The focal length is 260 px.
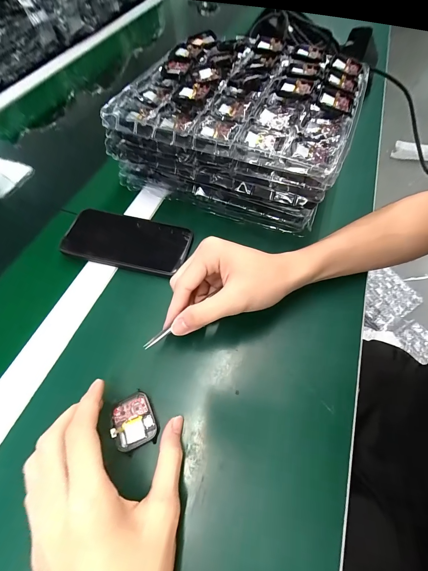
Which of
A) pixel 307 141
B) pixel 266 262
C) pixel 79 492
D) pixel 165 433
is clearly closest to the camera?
pixel 79 492

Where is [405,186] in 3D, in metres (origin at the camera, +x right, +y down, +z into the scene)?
(1.041, -0.536, 1.412)

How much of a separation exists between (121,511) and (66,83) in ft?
3.33

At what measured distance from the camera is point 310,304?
12.29 inches

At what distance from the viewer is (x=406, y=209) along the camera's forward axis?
315 mm

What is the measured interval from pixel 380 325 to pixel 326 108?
0.94m

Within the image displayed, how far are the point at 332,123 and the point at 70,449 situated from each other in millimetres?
411

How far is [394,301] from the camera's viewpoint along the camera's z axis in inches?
41.74

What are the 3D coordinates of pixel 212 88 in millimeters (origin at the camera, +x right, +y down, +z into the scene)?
(-2, -251, 332)

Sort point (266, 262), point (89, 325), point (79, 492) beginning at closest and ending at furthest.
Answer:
1. point (79, 492)
2. point (266, 262)
3. point (89, 325)

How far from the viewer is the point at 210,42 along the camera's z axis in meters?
0.41

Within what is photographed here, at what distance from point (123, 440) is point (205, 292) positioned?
157mm

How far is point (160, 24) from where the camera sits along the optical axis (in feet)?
3.65

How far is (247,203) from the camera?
333mm

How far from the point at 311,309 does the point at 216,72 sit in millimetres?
329

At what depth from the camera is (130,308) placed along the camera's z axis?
1.084ft

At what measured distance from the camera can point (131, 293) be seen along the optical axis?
328 mm

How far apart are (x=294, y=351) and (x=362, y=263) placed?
0.13 metres

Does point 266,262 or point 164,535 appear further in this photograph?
point 266,262

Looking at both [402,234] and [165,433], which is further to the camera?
[402,234]

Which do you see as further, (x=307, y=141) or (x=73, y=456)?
(x=307, y=141)

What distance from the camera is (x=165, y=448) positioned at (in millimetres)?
212

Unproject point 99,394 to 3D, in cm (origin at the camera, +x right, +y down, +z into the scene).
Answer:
(-9.4, 8.9, 21.3)
